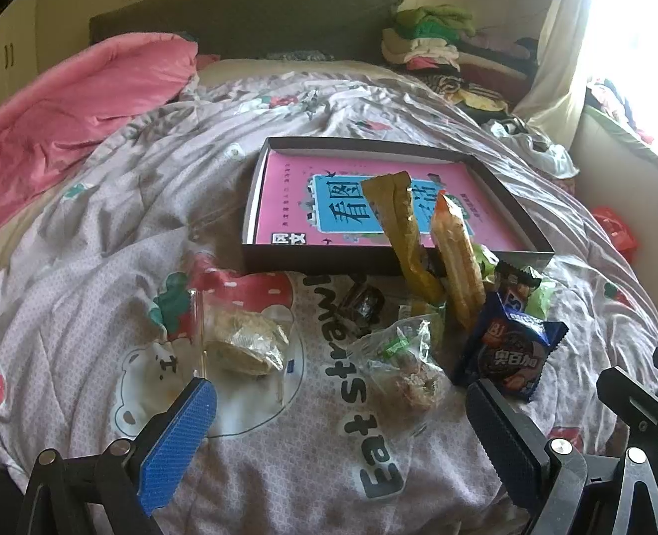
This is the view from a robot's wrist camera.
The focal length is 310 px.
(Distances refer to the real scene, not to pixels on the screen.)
Euclidean distance point [275, 262] to point [435, 331] - 12.7cm.
distance between point [574, 212] and point [313, 418] - 49.3cm.
lens-to-point [501, 457] distance - 6.8cm.
